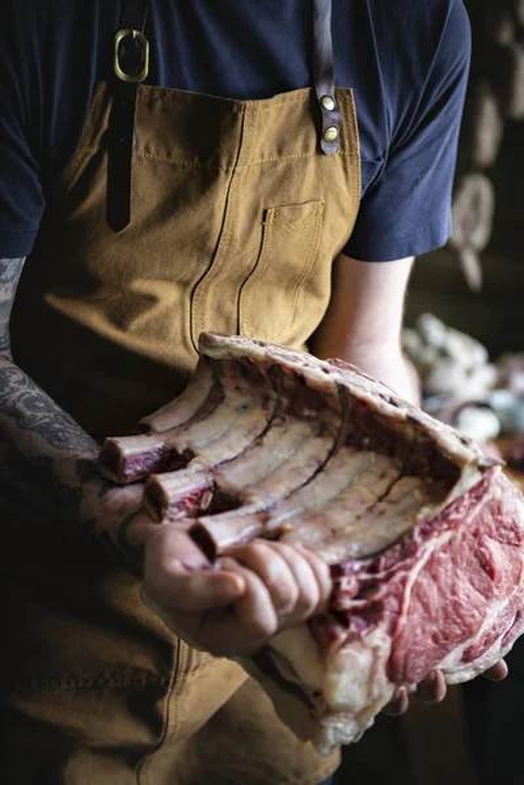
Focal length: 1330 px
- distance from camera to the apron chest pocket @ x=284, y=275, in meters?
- 1.322 meters
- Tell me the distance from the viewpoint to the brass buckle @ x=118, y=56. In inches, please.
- 46.3 inches
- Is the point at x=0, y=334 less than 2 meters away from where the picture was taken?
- yes
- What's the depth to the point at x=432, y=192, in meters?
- 1.428 meters
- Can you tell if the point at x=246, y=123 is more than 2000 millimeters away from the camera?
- no
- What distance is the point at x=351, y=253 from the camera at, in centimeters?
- 140.7 centimeters
